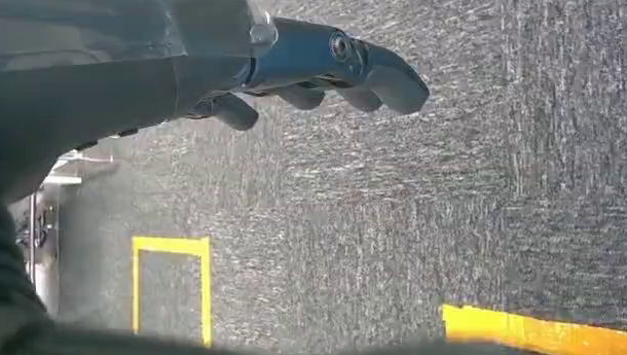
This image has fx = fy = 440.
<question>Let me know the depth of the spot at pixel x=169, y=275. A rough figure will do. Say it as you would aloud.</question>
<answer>One hundred twenty-three centimetres</answer>
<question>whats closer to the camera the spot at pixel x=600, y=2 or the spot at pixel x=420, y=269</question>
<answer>The spot at pixel x=600, y=2</answer>
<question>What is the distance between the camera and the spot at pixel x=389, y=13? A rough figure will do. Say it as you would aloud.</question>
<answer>Seventy-two centimetres</answer>
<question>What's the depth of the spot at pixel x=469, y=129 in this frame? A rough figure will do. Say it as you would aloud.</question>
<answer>Sixty centimetres</answer>
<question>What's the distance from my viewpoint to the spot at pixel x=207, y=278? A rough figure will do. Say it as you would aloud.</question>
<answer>One hundred eight centimetres</answer>
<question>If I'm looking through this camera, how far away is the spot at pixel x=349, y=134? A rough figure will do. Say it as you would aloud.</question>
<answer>Seventy-six centimetres</answer>
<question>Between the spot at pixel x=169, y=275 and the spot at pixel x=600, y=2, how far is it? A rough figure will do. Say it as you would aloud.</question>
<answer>One hundred fourteen centimetres</answer>
